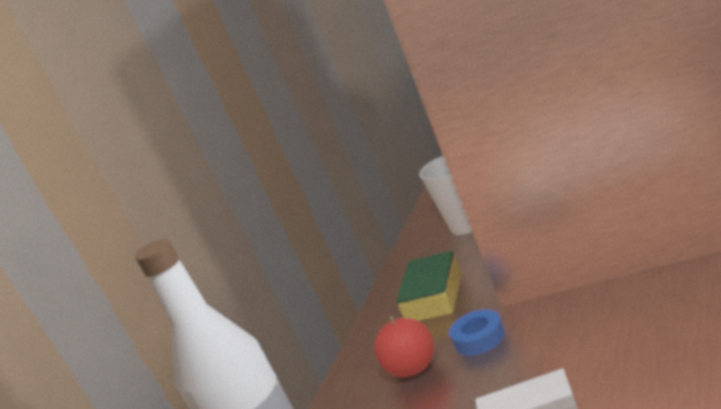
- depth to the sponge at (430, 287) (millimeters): 1108
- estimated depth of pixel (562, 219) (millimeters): 1017
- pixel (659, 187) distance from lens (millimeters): 982
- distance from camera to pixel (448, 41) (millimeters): 953
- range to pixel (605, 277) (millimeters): 1039
